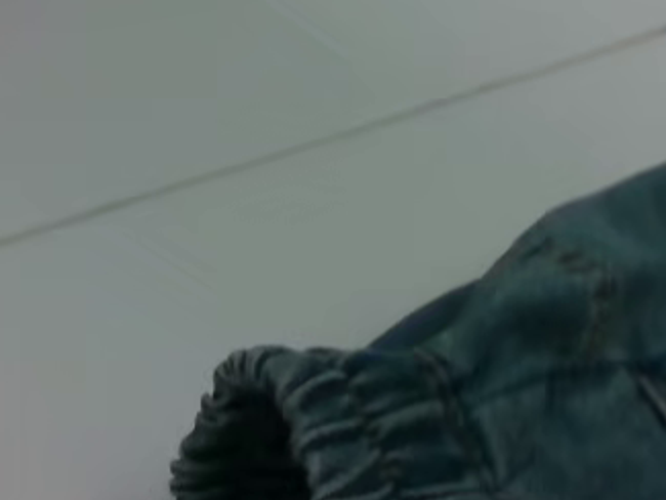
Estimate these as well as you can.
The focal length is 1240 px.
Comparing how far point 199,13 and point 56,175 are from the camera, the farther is point 199,13.
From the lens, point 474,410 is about 31.0 cm away.
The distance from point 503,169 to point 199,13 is 20.5 cm.
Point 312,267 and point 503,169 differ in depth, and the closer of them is point 312,267.
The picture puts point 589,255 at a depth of 35.5 cm.
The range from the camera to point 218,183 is 44.4 cm.
